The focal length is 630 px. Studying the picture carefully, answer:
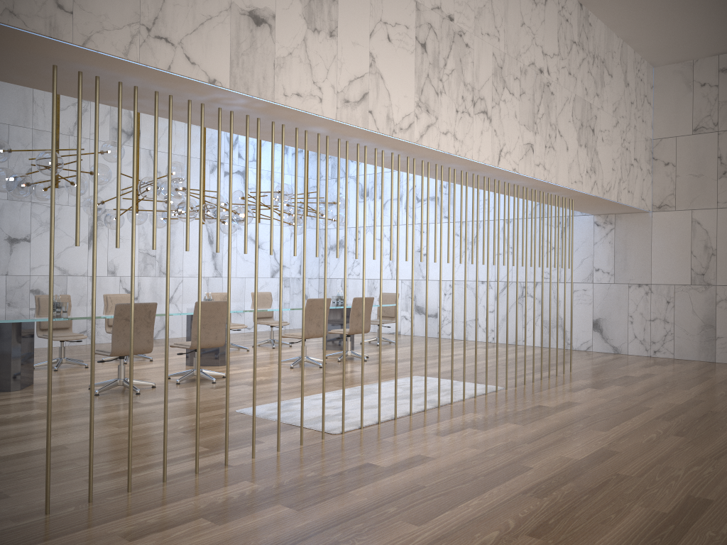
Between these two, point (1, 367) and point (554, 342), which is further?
point (554, 342)

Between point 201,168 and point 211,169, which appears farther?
point 211,169

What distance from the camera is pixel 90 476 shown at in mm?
3607

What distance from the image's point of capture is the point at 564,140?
26.3 ft

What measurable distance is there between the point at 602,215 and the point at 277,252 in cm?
732

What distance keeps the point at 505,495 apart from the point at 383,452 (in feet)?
3.77

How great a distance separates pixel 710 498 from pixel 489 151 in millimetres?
3873

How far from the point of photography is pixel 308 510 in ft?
11.6

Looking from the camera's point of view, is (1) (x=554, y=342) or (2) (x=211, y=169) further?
(2) (x=211, y=169)

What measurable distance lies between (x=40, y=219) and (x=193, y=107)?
771 centimetres

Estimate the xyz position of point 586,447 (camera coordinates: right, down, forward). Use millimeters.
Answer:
(1748, 1375, 4945)

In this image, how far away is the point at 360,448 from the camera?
189 inches

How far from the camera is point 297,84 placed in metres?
4.46

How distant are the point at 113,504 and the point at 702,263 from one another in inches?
387

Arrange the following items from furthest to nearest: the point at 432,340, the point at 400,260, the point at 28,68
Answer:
1. the point at 400,260
2. the point at 432,340
3. the point at 28,68

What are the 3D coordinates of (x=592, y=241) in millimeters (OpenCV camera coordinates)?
(4190, -565, 11522)

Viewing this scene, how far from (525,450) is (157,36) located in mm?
3834

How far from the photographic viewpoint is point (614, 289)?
11.3 metres

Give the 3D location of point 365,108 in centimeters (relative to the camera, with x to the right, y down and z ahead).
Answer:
(1, -131, 502)

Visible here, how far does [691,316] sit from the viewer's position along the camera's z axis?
1044 centimetres

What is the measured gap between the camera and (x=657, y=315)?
10.8 metres

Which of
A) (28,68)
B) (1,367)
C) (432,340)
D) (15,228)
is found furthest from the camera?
(432,340)

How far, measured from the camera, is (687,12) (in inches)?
340
